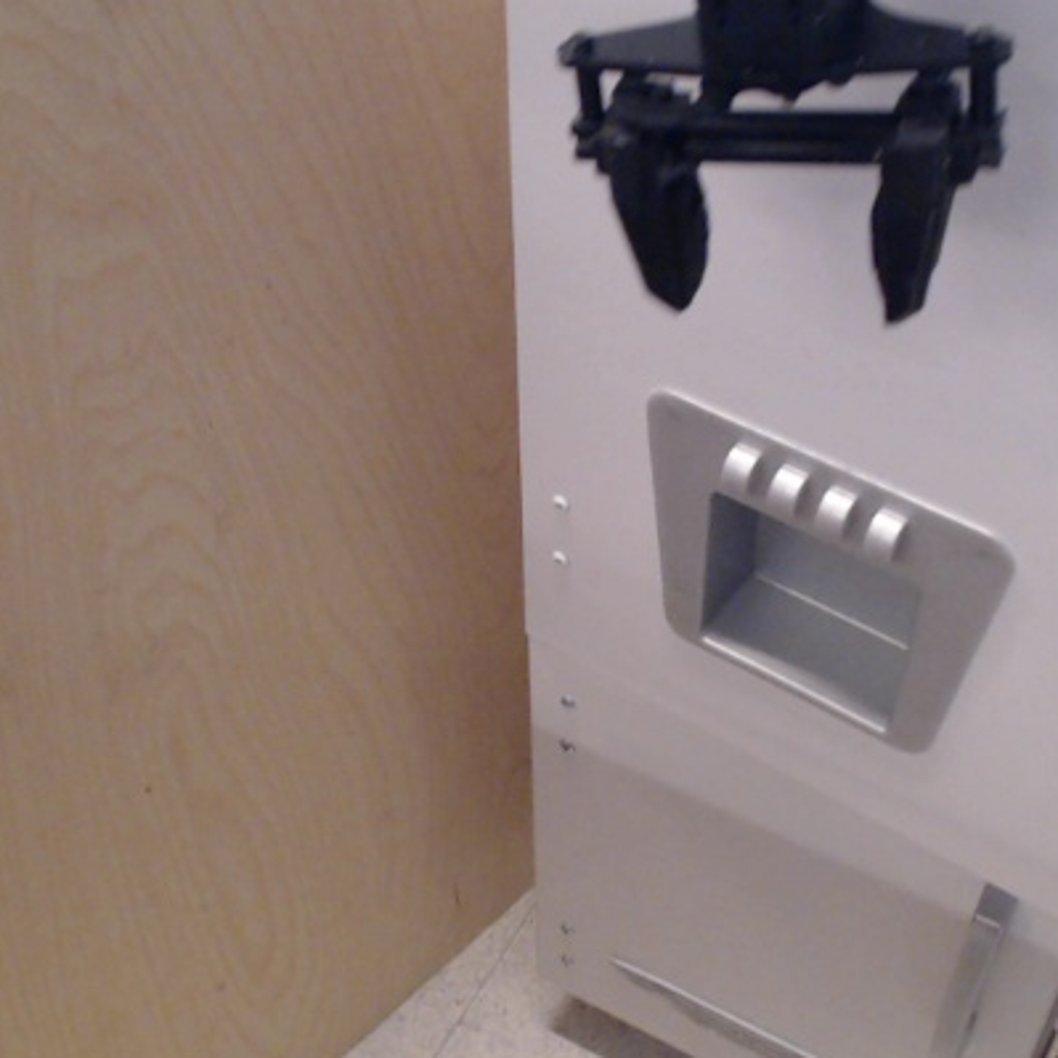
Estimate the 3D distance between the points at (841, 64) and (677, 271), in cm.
7.0
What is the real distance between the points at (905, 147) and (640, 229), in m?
0.068
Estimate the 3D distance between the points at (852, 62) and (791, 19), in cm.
1.7
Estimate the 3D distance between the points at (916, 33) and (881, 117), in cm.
2.0
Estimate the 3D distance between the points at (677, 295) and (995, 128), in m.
0.087
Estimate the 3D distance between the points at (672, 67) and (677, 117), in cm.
2.0
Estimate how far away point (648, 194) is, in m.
0.385
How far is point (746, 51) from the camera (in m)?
0.356
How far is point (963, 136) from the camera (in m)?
0.358
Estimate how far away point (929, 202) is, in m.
0.361
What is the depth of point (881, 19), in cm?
36.7
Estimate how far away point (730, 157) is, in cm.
38.2
